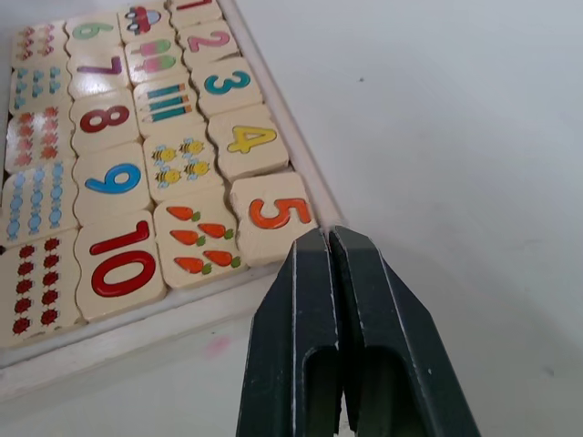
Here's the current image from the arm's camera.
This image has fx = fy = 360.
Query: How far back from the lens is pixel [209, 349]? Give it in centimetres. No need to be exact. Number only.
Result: 11
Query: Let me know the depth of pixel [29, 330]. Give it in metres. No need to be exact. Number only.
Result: 0.11
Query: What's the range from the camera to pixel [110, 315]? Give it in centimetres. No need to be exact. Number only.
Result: 11
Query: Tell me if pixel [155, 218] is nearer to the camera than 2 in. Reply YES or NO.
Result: NO
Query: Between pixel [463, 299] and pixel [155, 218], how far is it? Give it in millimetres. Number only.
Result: 109
